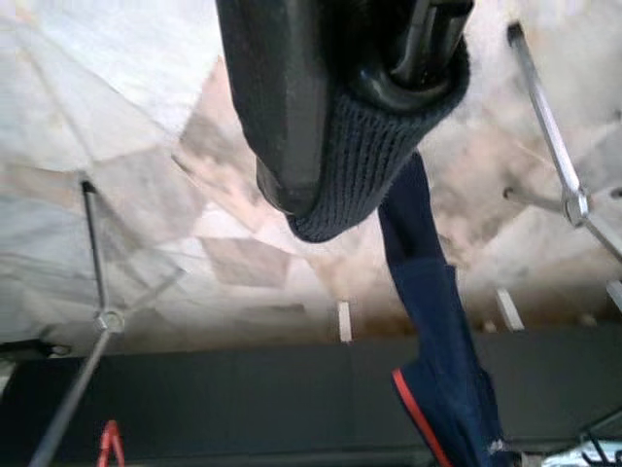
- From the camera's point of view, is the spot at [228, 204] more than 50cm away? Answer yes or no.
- yes
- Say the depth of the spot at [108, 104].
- The camera is separated from the spot at [108, 104] by 85.5cm.
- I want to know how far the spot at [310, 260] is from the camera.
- Relative to the camera, the spot at [310, 260] sits at a depth of 127.0cm.
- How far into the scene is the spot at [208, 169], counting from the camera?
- The camera sees the spot at [208, 169] at a depth of 98.5cm.
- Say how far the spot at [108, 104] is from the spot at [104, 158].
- The spot at [104, 158] lies at a distance from the spot at [108, 104] of about 15.1cm.
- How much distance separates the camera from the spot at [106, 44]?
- From the viewpoint of this photo, the spot at [106, 44] is 77.0cm away.
